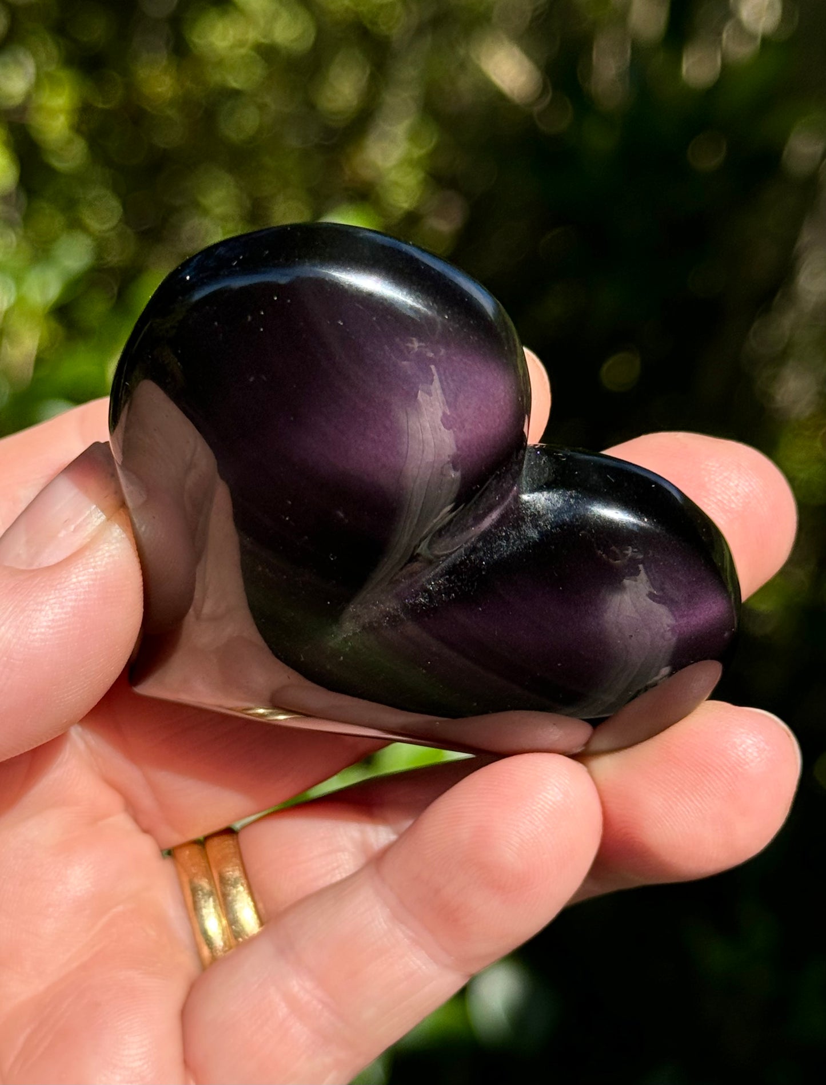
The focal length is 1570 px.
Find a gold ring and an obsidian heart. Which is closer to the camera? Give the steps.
Gold ring: at (216, 893), depth ~ 18.4 cm
Obsidian heart: at (385, 501), depth ~ 15.7 cm
Depths: 15.7 < 18.4
Closer to the camera: obsidian heart
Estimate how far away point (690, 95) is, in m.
0.240
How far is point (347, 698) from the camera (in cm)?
16.8
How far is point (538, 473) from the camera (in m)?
0.165
